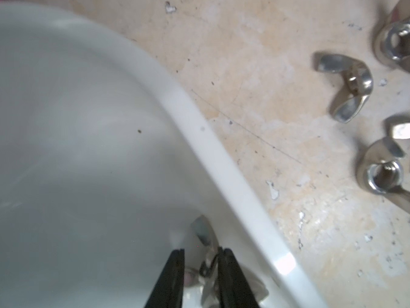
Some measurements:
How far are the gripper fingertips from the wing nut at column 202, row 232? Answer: 0.012 metres
